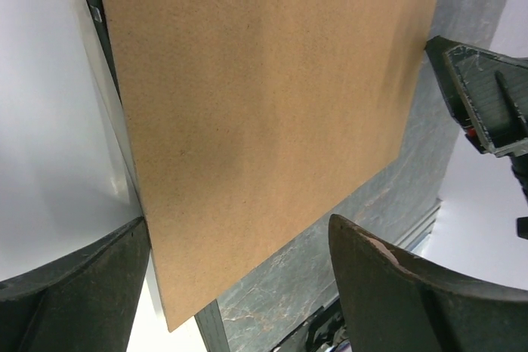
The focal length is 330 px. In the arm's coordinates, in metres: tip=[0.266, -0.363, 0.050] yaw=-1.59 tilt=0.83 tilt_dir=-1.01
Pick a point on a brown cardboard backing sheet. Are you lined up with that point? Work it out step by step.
Brown cardboard backing sheet: at (267, 84)
Going straight down, the gripper lands at: (201, 201)
Offset right in the picture ≈ 0.044 m
Offset up in the picture ≈ 0.053 m
Picture right, in the arm's axes = (cos(yaw), sin(yaw)) = (cos(-1.59), sin(-1.59)) = (-0.019, -1.000)
Picture up, in the arm's axes = (-sin(yaw), cos(yaw)) = (1.000, -0.019)
Move = offset right · picture right + offset up · picture up = 0.044 · (-0.019, -1.000) + 0.053 · (1.000, -0.019) = (0.052, -0.045) m
Target = tip + move = (0.266, -0.363) + (0.052, -0.045) = (0.318, -0.408) m
Distance to move = √(0.052² + (-0.045)²) = 0.069 m
Lined up (within 0.02 m)? 0.069 ≥ 0.02, so no
